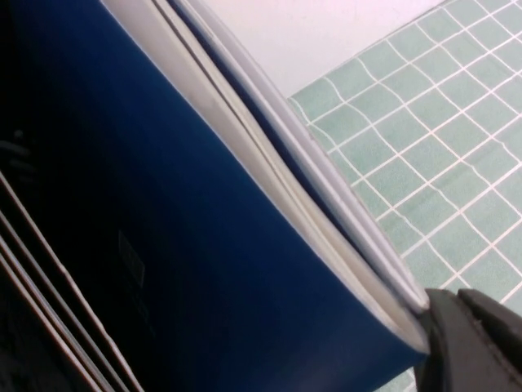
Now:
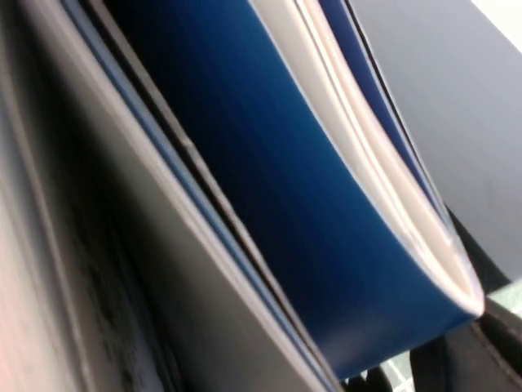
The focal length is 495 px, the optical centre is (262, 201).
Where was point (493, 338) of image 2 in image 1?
on the gripper
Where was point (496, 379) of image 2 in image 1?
on the gripper
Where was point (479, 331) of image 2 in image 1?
on the gripper
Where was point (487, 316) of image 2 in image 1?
on the gripper
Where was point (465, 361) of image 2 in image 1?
on the gripper
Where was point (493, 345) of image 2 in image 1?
on the gripper
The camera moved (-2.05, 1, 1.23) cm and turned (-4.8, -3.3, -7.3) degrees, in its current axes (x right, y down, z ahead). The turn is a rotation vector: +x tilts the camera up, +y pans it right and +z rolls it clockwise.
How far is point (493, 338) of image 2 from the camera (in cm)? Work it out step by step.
Same point in image 1: it moves with the camera, so can't triangulate
Estimated depth ≈ 9.3 cm
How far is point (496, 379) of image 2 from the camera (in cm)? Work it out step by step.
Same point in image 1: it moves with the camera, so can't triangulate
Estimated depth ≈ 7.8 cm
